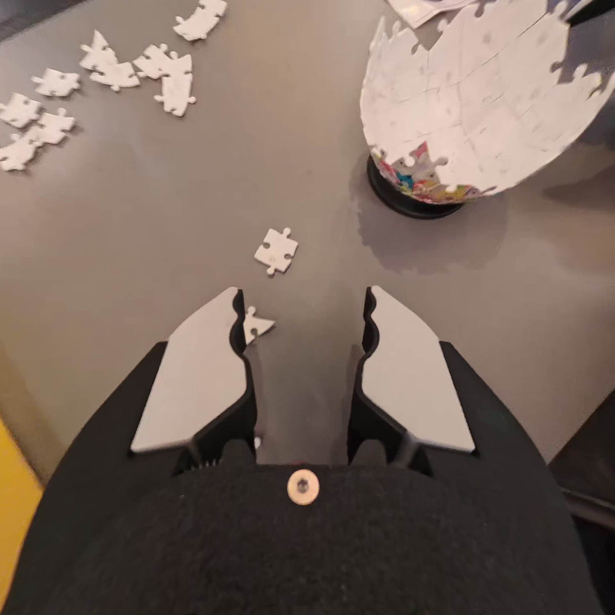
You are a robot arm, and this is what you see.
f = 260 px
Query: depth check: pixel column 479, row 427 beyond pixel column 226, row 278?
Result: no
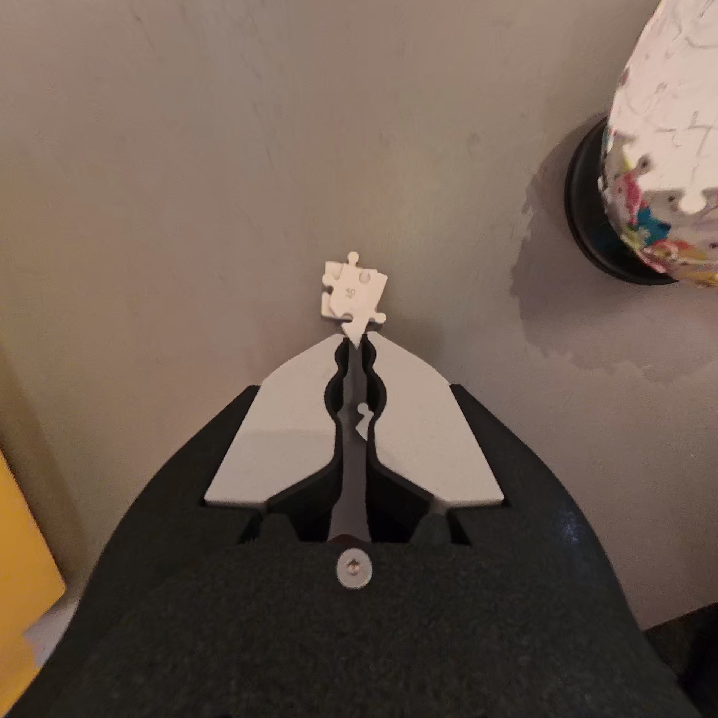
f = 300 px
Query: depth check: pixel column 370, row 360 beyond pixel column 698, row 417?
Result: no
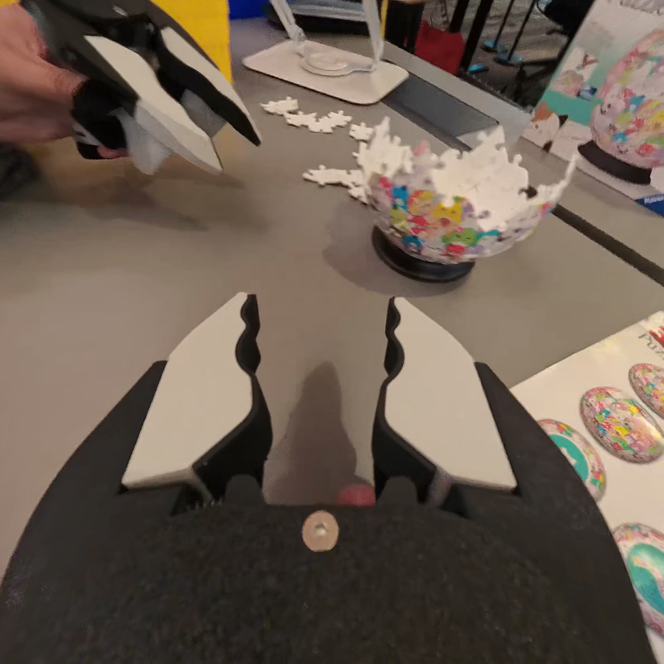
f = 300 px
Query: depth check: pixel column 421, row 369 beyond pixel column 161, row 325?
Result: no
